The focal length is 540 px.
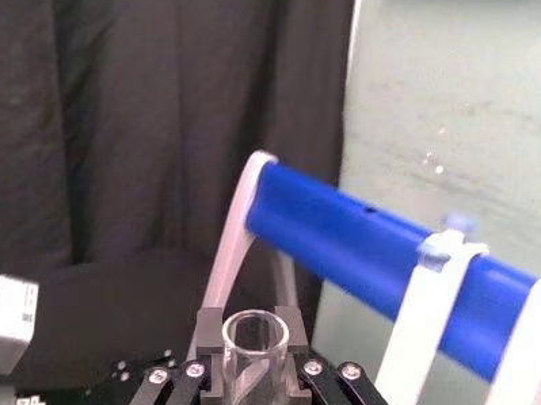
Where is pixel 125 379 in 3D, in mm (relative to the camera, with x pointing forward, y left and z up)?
(430, 117, -143)

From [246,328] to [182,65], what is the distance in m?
0.70

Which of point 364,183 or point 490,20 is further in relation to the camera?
point 364,183

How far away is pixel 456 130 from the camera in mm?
820

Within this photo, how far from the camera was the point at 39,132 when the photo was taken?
2.311 feet

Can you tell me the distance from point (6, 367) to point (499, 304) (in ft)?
0.97

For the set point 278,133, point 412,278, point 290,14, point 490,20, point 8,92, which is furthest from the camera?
point 278,133

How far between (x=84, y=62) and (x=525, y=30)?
0.59 metres

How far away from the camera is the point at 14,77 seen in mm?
655

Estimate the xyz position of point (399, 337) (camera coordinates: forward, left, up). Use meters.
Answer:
(0.362, -0.081, -0.086)

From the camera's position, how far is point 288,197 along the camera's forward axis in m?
0.49

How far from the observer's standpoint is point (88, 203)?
812 millimetres

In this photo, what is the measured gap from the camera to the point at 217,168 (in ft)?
2.93

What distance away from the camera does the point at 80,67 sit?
0.72 m

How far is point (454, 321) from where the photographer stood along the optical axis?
36.7cm

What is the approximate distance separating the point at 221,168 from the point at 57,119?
288 mm

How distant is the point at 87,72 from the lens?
73.4 cm

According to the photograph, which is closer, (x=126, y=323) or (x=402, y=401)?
(x=402, y=401)

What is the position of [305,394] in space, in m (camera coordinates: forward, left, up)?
(0.134, -0.008, -0.046)

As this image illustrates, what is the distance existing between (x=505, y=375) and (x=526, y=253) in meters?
0.49

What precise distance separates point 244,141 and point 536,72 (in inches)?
17.09

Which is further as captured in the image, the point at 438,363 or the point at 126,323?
the point at 438,363

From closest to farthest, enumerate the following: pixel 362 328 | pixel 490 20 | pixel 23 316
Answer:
pixel 23 316
pixel 490 20
pixel 362 328
